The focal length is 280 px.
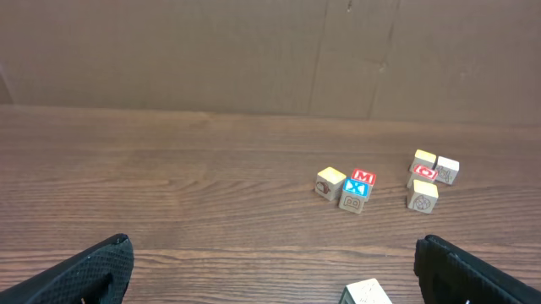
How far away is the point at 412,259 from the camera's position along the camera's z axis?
9.1cm

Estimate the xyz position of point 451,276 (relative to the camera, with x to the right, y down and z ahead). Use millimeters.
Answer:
(47, 33, 72)

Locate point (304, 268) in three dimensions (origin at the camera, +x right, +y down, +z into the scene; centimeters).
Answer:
(3.4, 11.9, 28.3)

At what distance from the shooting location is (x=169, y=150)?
45.9 cm

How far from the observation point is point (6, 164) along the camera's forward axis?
39.1 centimetres

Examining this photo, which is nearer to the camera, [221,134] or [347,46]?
[221,134]

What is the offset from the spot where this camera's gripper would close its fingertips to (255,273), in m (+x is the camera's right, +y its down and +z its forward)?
(-0.015, 0.086, 0.178)

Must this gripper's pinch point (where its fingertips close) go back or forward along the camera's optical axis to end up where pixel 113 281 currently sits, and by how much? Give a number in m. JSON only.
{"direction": "back", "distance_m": 0.017}

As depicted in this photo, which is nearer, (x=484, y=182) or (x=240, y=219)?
(x=240, y=219)

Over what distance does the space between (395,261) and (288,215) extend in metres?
0.130

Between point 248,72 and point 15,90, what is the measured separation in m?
0.493

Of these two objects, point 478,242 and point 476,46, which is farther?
point 476,46

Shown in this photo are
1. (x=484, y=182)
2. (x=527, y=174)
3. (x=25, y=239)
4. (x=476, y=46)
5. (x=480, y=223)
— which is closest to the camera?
(x=25, y=239)

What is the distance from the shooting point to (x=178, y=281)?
25.8 centimetres

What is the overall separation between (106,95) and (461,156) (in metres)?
0.739

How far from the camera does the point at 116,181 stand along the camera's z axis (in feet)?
1.238

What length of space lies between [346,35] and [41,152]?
1.905 feet

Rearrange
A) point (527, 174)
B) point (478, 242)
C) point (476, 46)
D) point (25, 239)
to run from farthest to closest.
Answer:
point (476, 46)
point (527, 174)
point (478, 242)
point (25, 239)

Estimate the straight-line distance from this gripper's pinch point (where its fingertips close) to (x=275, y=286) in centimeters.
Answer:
19.2

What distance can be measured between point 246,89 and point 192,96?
120mm

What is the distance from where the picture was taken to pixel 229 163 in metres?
0.441

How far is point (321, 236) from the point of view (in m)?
0.323

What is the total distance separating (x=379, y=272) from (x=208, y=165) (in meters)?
0.276

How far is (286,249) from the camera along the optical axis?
0.303 meters

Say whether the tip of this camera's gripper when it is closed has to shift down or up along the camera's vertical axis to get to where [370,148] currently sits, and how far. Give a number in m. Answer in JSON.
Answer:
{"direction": "up", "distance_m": 0.043}

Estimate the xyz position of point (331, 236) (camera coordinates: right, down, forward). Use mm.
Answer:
(71, 98, 324)

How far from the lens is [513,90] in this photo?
0.643 m
